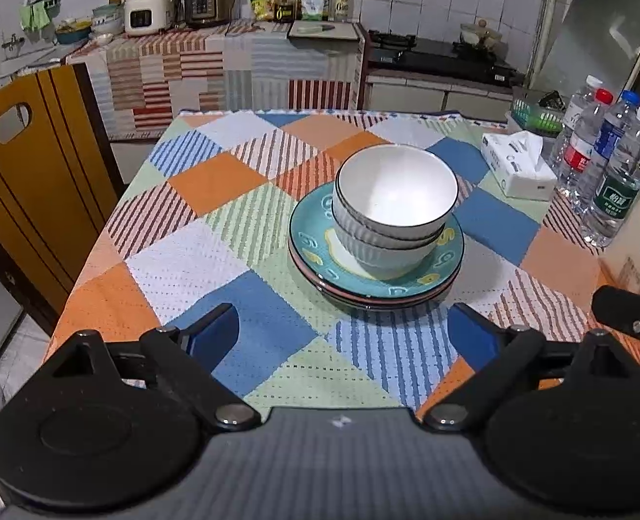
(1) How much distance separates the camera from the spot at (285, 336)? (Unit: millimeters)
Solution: 366
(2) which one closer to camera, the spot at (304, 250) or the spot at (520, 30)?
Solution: spot at (304, 250)
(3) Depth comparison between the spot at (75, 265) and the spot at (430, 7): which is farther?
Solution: spot at (430, 7)
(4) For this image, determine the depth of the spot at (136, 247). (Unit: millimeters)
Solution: 442
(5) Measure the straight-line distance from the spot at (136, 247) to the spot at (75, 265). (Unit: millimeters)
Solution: 308
